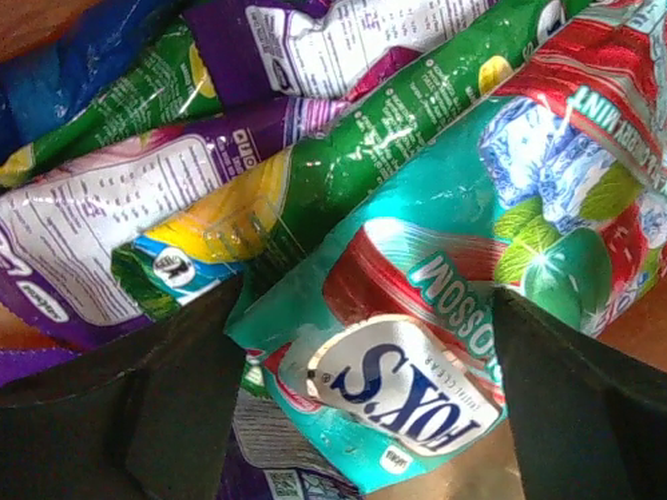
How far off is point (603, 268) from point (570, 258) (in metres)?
0.016

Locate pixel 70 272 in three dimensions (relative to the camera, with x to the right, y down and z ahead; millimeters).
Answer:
(-81, 7, 168)

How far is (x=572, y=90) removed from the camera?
4.74 inches

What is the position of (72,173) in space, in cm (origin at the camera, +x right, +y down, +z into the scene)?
(-7.4, -2.2, 15.4)

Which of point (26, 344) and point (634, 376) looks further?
point (26, 344)

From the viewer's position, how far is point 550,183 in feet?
0.424

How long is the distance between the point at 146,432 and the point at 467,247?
0.083 m

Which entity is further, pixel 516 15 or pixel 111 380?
pixel 516 15

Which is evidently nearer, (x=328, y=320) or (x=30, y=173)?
(x=328, y=320)

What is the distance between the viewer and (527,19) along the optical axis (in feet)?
0.436

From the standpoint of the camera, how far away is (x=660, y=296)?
20.6 centimetres

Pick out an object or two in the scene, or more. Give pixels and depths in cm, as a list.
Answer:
- big blue bag (59,74): 15.5 cm
- teal packet (527,214): 13.2 cm
- purple packet (86,221): 15.6 cm
- green packet (433,107): 13.4 cm

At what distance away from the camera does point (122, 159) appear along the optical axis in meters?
0.154

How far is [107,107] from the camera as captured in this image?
0.162 m

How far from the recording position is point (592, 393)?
80mm

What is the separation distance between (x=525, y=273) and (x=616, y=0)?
0.075m

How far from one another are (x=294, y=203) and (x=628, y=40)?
0.313ft

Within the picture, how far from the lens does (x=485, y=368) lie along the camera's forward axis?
0.146m
